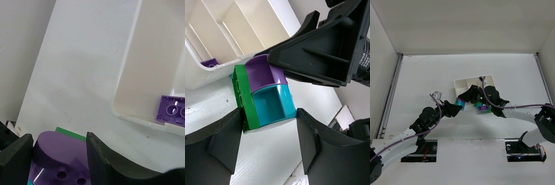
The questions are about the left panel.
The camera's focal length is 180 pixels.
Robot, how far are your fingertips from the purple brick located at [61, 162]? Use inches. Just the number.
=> 1
